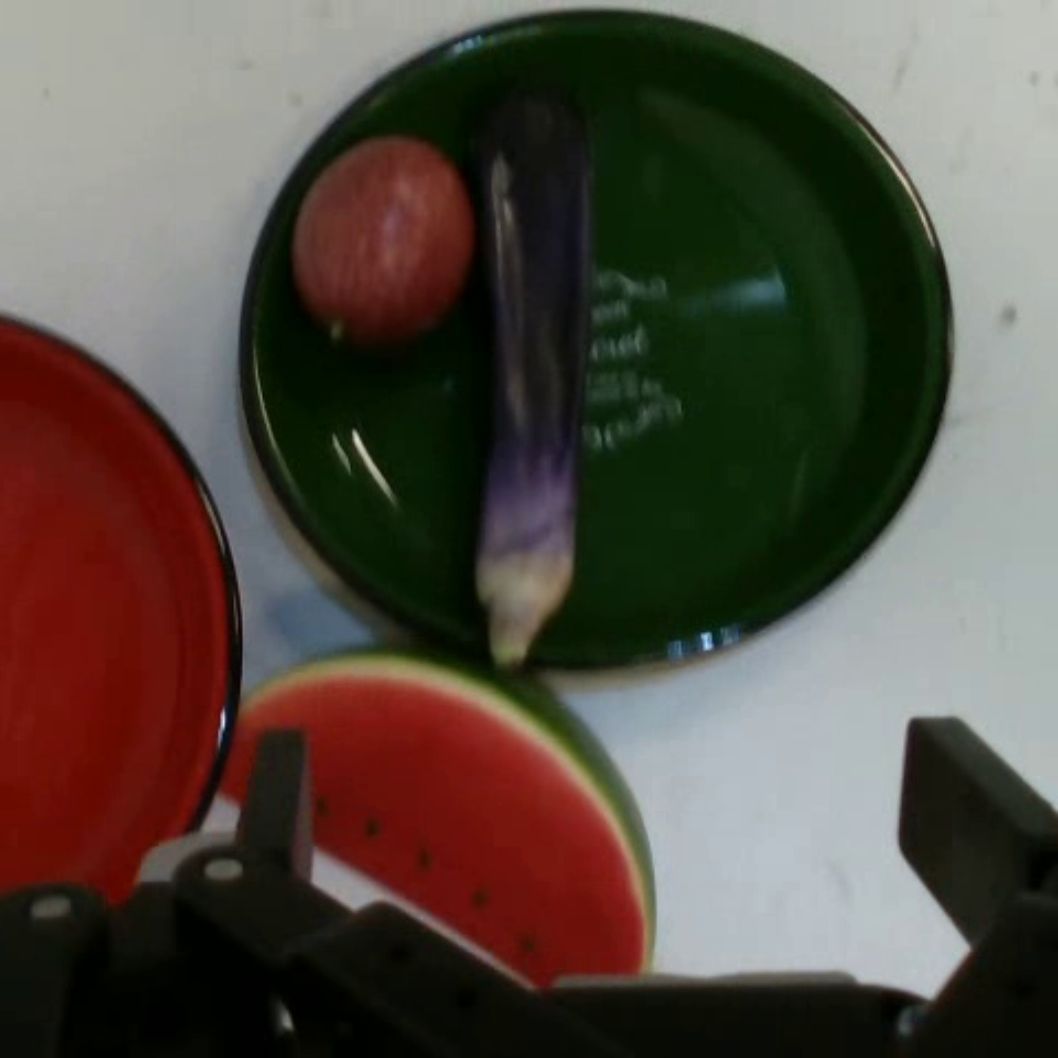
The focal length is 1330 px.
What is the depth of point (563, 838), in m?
0.377
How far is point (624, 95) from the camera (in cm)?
46.9
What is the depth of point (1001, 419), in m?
0.435
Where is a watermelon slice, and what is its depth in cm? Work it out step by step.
Pixel: (463, 796)
Edges: (283, 677), (653, 907)
Span in pixels = √((653 - 283)² + (907 - 677)²) = 436 px
True span ≈ 12.4 cm
Distance from the camera = focal length · true span / span in pixels = 1330 · 12.4 / 436 = 37.8 cm
